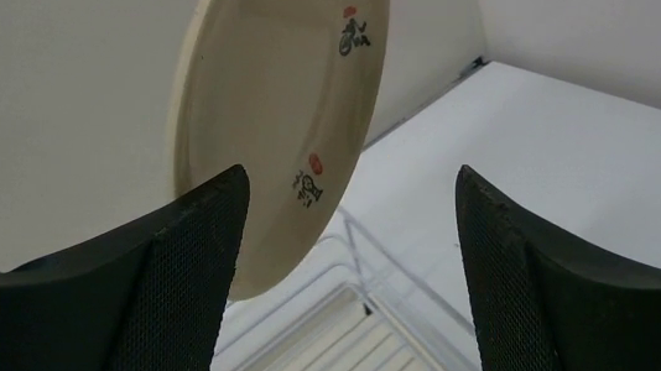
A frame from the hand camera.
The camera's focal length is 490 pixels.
### Looking at this frame, how far are the fingertips from the round cream-beige plate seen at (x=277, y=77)?
A) 5.4 centimeters B) 1.3 centimeters C) 2.6 centimeters
A

